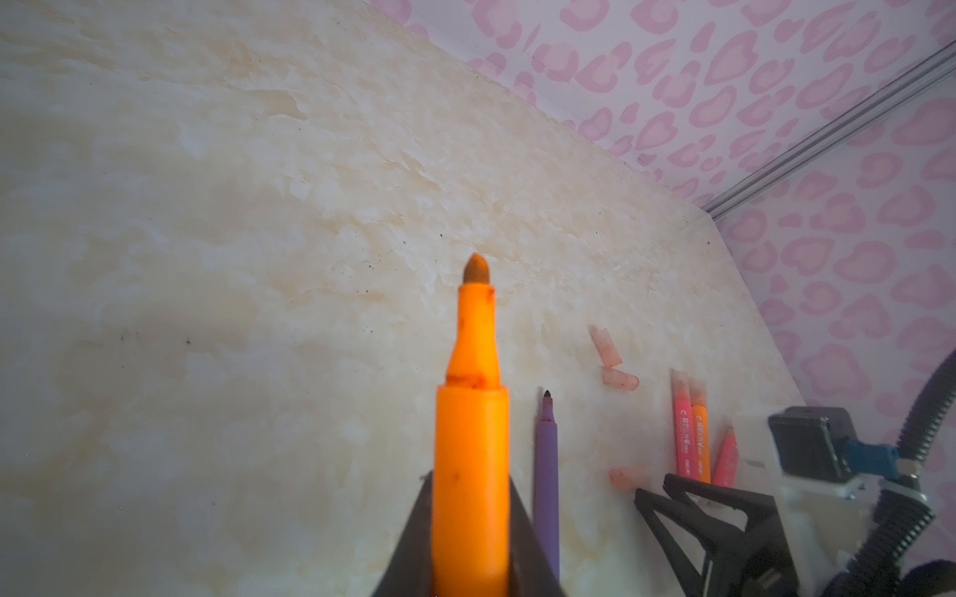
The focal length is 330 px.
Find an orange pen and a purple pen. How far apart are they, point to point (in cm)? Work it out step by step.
Orange pen: at (469, 498), depth ~ 6.3 cm
Purple pen: at (545, 432), depth ~ 25.1 cm
Gap in the image plane ~ 8.4 cm
Depth gap = 25.1 - 6.3 = 18.8 cm
Distance = sqrt(gap in the image plane**2 + depth gap**2) = sqrt(8.4**2 + 18.8**2) = 20.6 cm
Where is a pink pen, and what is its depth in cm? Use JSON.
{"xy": [685, 438], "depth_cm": 33.8}
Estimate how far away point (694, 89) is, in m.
0.560
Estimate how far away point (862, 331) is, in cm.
57.4
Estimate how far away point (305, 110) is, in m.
0.279
